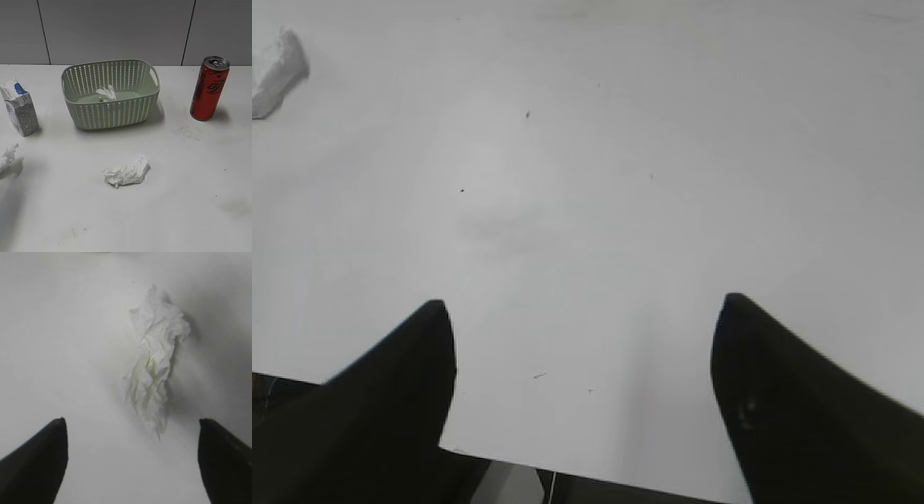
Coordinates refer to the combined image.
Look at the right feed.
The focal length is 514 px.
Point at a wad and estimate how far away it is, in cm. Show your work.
Position in the image: (275, 71)
Edges: (280, 29), (280, 105)
Span in pixels = 105 − 29 = 76 px
Actual span ≈ 4.7 cm
Depth = focal length × actual span / span in pixels = 514 × 4.7 / 76 = 31.8 cm
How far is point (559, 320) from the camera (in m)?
0.321
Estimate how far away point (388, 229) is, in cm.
33.0
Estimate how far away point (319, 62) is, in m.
0.344
